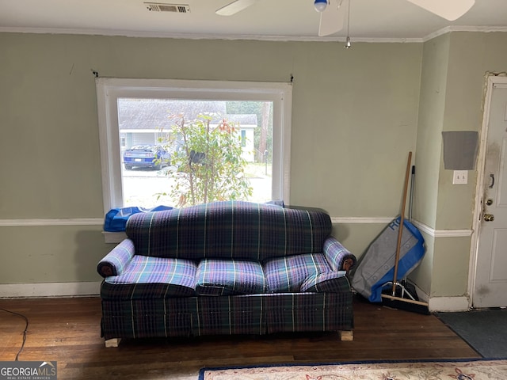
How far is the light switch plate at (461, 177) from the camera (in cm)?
293.2
